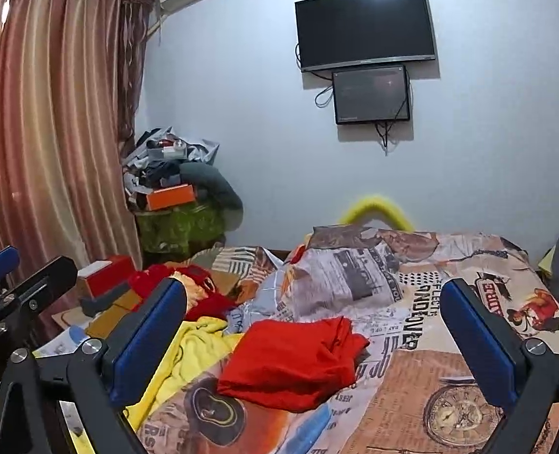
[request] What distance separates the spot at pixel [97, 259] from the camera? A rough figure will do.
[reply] 1.6m.
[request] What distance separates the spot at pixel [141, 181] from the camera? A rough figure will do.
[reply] 1.8m.
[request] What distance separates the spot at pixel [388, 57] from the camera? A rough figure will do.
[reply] 1.3m.
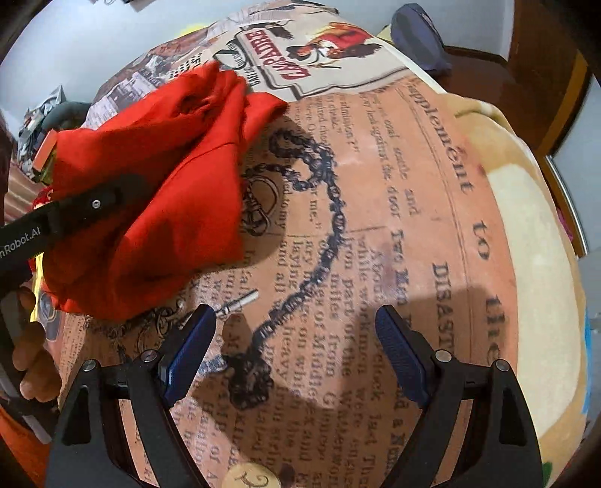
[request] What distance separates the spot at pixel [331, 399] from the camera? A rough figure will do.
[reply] 0.1m.
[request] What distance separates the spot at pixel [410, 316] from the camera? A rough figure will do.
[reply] 0.1m.
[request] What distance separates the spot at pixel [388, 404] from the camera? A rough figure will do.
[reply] 0.1m.
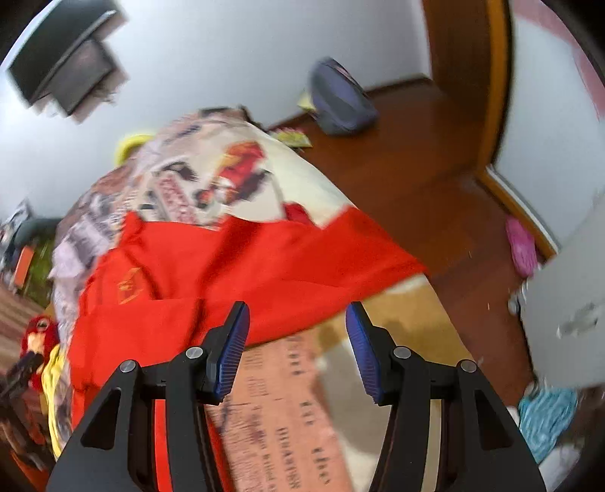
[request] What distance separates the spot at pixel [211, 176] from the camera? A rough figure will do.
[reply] 0.4m.
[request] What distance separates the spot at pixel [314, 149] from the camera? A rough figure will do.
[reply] 1.2m.
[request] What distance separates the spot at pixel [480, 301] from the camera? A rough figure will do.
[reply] 0.6m.
